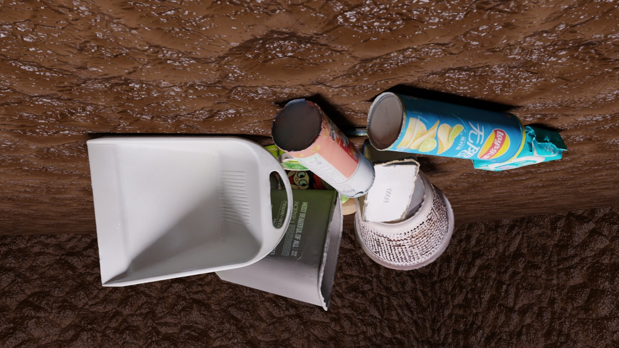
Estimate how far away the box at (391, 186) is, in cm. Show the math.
Edges: (366, 140), (367, 221)
True span across the line of sight ≈ 14.0 cm
Span in the image = √((367 − 366)² + (221 − 140)²) = 81 px
Focal length ≈ 440 px
Depth = focal length × true span ÷ span in the image = 440 × 14.0 ÷ 81 = 76.0 cm
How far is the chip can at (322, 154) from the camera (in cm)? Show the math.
Edges: (278, 113), (373, 183)
True span across the line of sight ≈ 16.3 cm
Span in the image = √((373 − 278)² + (183 − 113)²) = 118 px
Depth = focal length × true span ÷ span in the image = 440 × 16.3 ÷ 118 = 60.8 cm
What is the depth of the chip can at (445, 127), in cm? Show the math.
Edges: (367, 118), (524, 136)
True span across the line of sight ≈ 20.2 cm
Span in the image = √((524 − 367)² + (136 − 118)²) = 158 px
Depth = focal length × true span ÷ span in the image = 440 × 20.2 ÷ 158 = 56.3 cm
